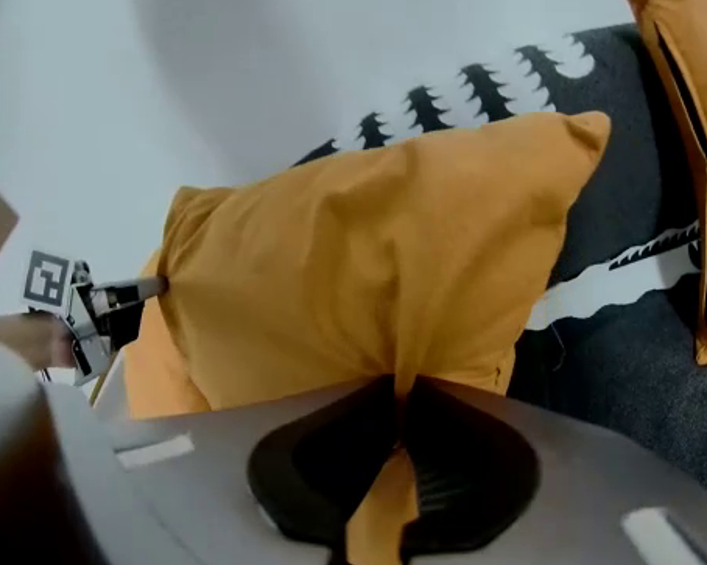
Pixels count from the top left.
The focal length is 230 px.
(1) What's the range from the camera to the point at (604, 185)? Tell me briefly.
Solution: The point at (604, 185) sits about 14.5 centimetres away.
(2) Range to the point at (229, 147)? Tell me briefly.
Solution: Close to 34.9 centimetres.
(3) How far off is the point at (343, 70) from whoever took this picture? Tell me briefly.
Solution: Looks like 23.1 centimetres.
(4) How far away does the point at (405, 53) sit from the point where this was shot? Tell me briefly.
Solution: The point at (405, 53) sits about 19.8 centimetres away.
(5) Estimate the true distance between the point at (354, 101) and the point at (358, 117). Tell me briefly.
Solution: 2.1 centimetres
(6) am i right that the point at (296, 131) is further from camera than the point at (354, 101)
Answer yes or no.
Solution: Yes.
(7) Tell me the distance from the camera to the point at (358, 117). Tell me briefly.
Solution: Estimated at 27.1 centimetres.
